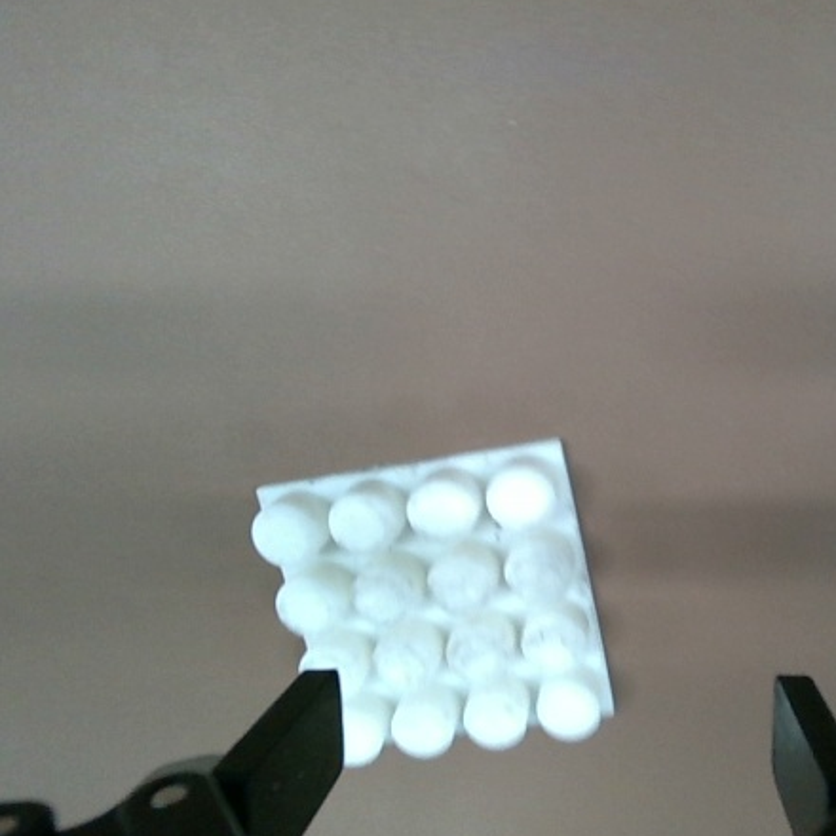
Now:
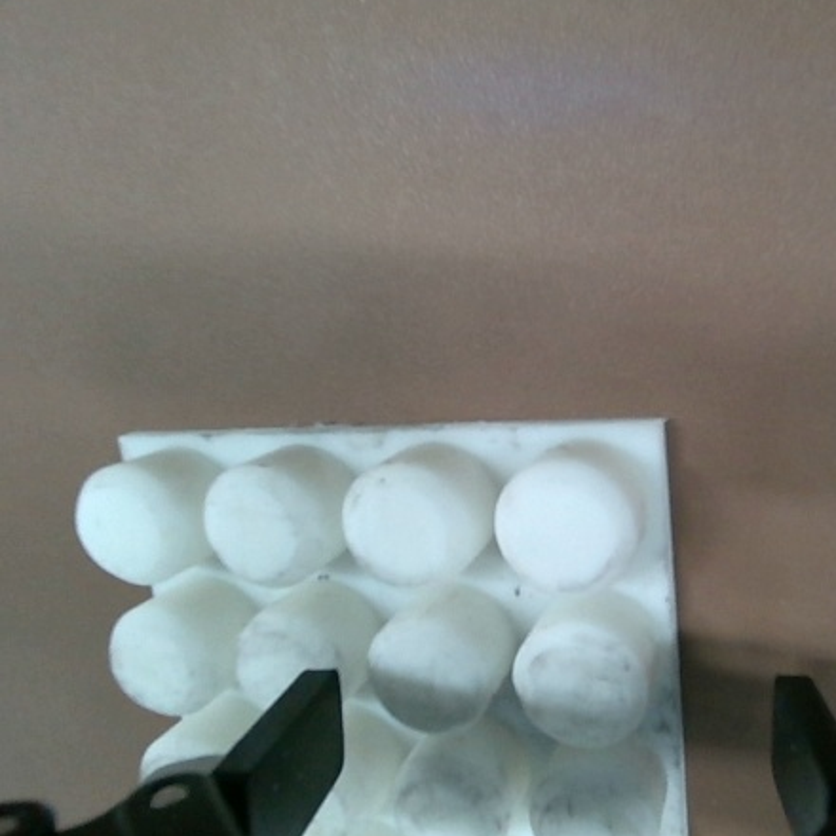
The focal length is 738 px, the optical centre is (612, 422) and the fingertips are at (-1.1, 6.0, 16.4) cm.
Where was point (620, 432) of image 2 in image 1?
[539, 448]
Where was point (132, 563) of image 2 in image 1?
[290, 556]
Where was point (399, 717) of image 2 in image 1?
[448, 610]
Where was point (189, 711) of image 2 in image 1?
[328, 631]
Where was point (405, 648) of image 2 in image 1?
[448, 571]
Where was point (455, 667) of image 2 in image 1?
[474, 577]
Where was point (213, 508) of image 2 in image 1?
[334, 518]
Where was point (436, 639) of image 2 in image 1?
[463, 564]
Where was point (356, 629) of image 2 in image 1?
[416, 572]
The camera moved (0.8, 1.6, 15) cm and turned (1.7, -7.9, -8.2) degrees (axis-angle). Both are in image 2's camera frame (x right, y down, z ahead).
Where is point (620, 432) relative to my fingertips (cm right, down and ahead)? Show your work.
In image 1: (539, 448)
Lens distortion: small
Corrected for the turn = (539, 448) rotated by (-1.7, 7.9, 8.2) degrees = (636, 466)
Disparity in y = 466 − 432 = 34 px
Pixels from centre = 466 − 422 = 44 px
Depth = (focal length × move down − pixels from centre × move ahead) ÷ disparity = (738 × 1.6 − 44 × 15) ÷ 34 = (1180.8 − 660) ÷ 34 = 520.8 ÷ 34 = 15.3 cm
Right of the camera = (x − centre x) × depth ÷ focal length = (620 − 612) × 15.3 ÷ 738 = 0.2 cm
Down from the camera = (y − centre y) × depth ÷ focal length = (432 − 422) × 15.3 ÷ 738 = 0.2 cm
From the fingertips = (right, down, depth) − fingertips = (0.2, 0.2, 15.3) − (-1.1, 6.0, 16.4) = (1.3, -5.8, -1.1) cm
Is that point where the fingertips would close? no
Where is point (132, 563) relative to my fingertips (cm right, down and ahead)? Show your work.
In image 1: (290, 556)
Lens distortion: small
Corrected for the turn = (290, 556) rotated by (-1.7, 7.9, 8.2) degrees = (387, 533)
Disparity in x = 387 − 132 = 255 px
Pixels from centre = 387 − 612 = -225 px
Depth = (focal length × move right − pixels from centre × move ahead) ÷ disparity = (738 × 0.8 − (-225) × 15) ÷ 255 = (590.4 − (-3375)) ÷ 255 = 3965.4 ÷ 255 = 15.6 cm
Right of the camera ≈ -10.3 cm
Down from the camera ≈ 3.0 cm
From the fingertips = (right, down, depth) − fingertips = (-10.3, 3.0, 15.6) − (-1.1, 6.0, 16.4) = (-9.2, -3.0, -0.8) cm
Is that point where the fingertips would close? no
